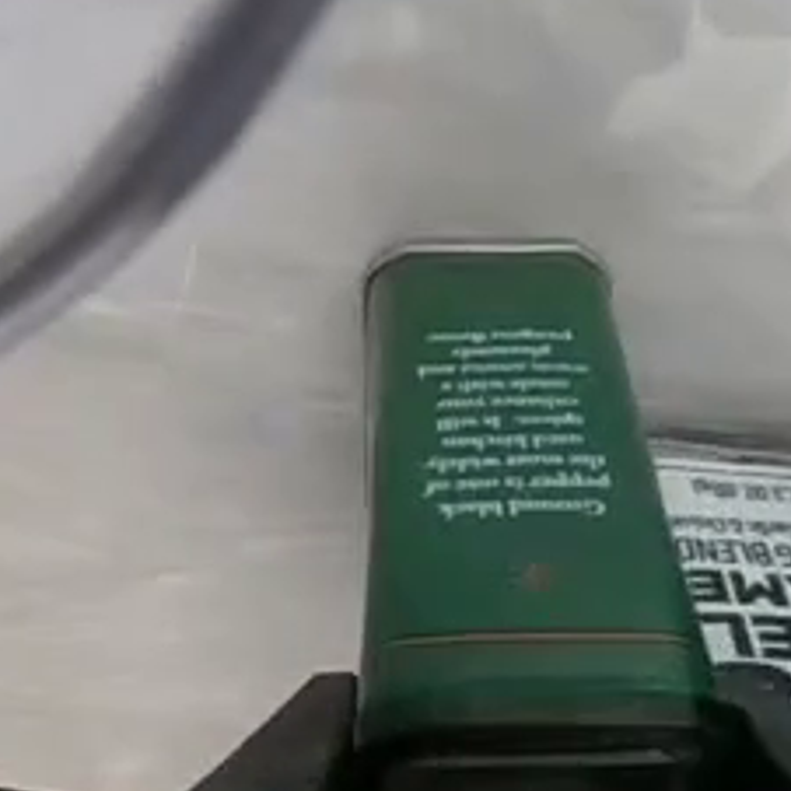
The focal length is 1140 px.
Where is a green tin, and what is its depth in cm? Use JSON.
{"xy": [505, 495], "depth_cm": 10.9}
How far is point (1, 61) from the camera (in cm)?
13.9
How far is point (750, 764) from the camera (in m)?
0.086
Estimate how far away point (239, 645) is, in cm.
21.0
